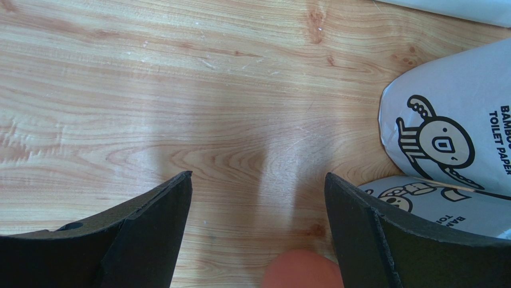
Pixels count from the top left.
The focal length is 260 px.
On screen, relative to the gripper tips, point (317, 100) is higher.
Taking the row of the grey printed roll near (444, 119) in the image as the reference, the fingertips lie below it.
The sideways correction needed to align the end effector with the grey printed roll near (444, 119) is 0.116 m right.
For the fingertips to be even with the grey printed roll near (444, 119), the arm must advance 0.035 m.
